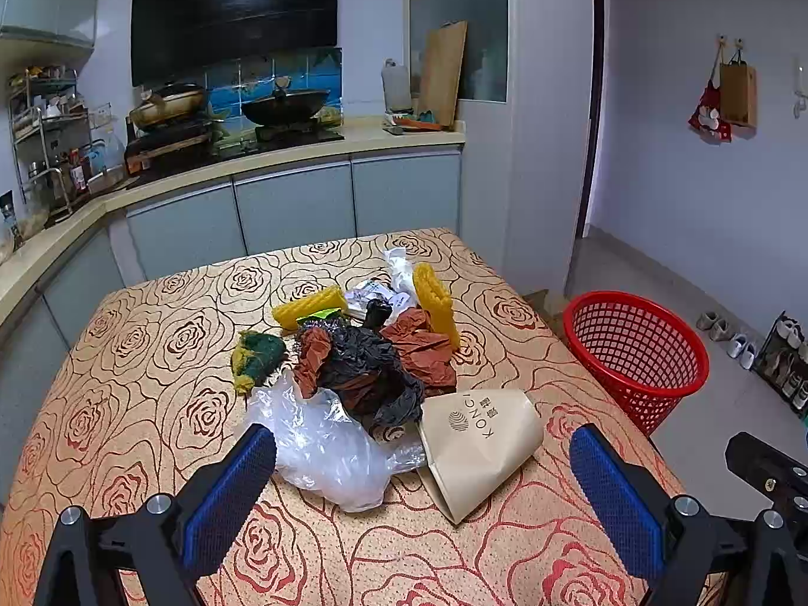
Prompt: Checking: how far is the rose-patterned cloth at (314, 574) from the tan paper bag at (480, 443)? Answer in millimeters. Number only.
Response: 143

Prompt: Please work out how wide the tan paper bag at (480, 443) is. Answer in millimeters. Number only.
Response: 97

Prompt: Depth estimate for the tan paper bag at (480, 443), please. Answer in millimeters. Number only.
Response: 236

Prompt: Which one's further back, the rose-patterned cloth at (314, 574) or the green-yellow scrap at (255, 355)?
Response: green-yellow scrap

